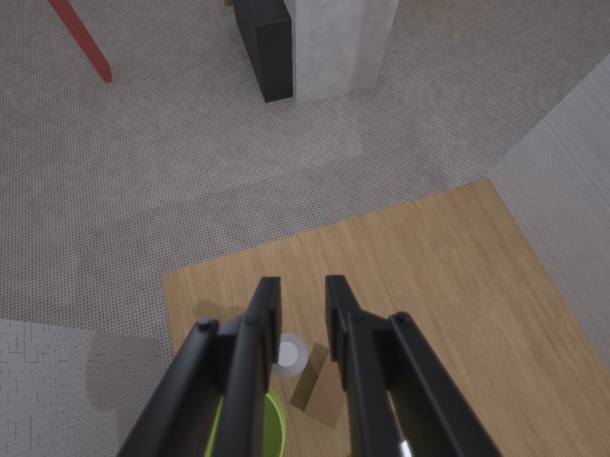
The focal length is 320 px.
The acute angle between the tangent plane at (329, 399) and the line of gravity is 90°.
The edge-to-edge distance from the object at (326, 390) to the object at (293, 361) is 2.9 cm.
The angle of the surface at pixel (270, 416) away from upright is 90°.
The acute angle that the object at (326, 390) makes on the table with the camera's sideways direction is 65°.
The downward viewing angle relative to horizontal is 68°.
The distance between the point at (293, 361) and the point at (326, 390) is 16.7 cm.
